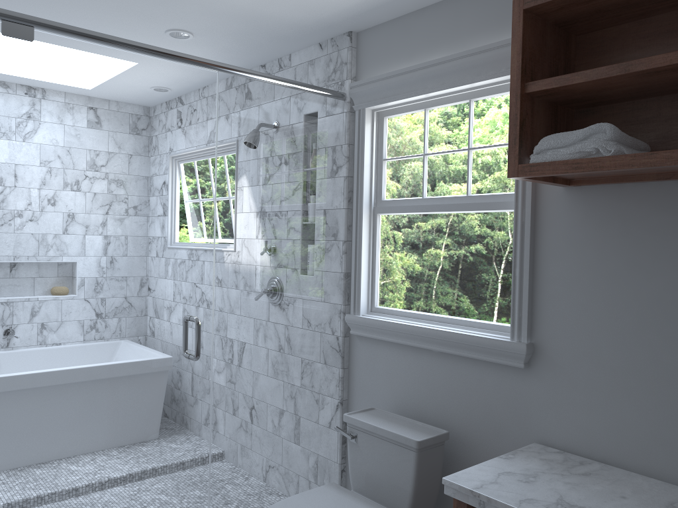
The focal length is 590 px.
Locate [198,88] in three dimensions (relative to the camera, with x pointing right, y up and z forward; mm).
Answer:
(-1683, 1993, 7056)

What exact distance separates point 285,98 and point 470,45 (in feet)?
15.3

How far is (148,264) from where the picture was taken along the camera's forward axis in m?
6.46

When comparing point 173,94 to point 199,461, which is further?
point 173,94

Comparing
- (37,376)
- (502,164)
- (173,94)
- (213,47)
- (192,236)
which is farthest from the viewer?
(502,164)

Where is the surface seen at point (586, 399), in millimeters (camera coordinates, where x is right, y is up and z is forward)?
(861, -509, 2045)

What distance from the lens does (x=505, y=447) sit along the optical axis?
2.29 metres

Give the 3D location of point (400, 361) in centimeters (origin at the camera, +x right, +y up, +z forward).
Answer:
(29, -50, 271)

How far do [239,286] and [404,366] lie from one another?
336 cm

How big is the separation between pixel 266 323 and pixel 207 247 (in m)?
1.15

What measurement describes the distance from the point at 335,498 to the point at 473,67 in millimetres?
1823

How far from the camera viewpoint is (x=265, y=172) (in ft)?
21.0

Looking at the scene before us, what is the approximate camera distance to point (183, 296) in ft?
19.7

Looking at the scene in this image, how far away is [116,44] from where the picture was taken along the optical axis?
2203 millimetres

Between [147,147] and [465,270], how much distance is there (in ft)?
30.3

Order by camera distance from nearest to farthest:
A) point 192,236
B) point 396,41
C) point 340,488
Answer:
point 340,488, point 396,41, point 192,236

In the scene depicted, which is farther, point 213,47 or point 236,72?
point 213,47

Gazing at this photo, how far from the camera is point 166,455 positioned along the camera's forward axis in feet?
16.3

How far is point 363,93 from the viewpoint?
285 cm

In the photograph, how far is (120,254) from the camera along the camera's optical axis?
248 inches

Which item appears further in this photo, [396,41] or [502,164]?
[502,164]

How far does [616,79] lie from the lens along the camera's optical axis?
1682 mm

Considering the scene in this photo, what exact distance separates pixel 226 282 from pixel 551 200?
13.7 ft
